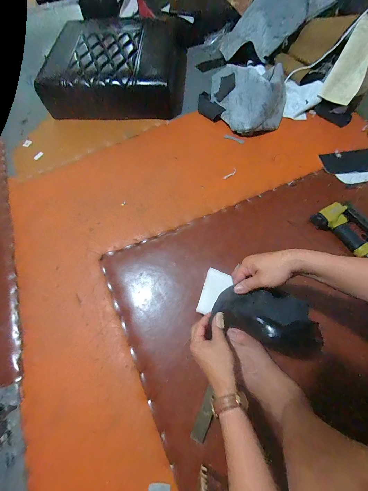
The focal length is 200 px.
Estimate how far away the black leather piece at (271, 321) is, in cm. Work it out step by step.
Opposite edges: (210, 311), (322, 335)
Real span ≈ 22.8 cm
Span in pixels = √((322 - 210)² + (335 - 311)²) = 115 px
Depth = focal length · real span / span in pixels = 200 · 22.8 / 115 = 39.7 cm
